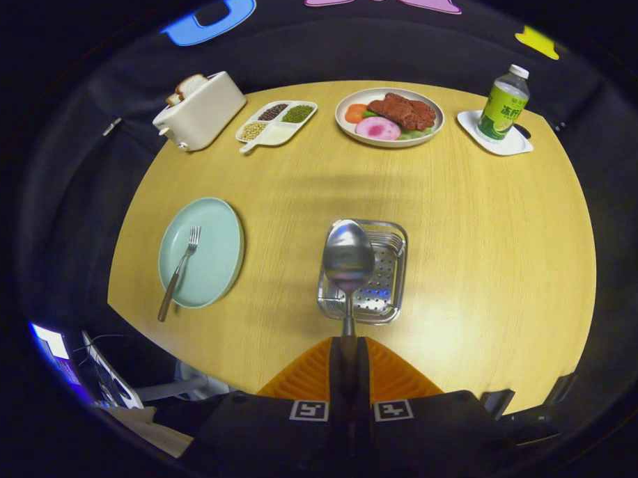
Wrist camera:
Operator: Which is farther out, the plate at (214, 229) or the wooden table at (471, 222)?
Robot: the plate
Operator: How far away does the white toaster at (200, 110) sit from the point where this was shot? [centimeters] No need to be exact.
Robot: about 40 cm
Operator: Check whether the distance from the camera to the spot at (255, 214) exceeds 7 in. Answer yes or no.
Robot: yes
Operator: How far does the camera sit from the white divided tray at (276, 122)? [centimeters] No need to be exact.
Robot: about 43 cm
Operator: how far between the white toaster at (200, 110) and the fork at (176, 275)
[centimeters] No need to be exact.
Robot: about 42 cm
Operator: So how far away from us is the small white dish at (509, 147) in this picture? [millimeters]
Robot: about 284 mm
